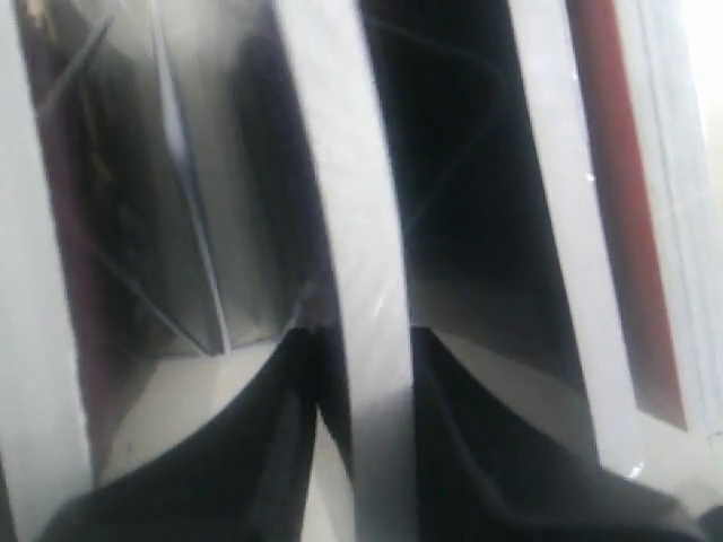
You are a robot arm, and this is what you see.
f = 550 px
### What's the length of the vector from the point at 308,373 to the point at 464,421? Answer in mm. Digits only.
35

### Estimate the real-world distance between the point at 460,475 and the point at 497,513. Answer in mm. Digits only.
17

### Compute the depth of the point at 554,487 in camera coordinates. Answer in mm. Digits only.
60

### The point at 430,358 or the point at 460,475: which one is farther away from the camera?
point at 430,358

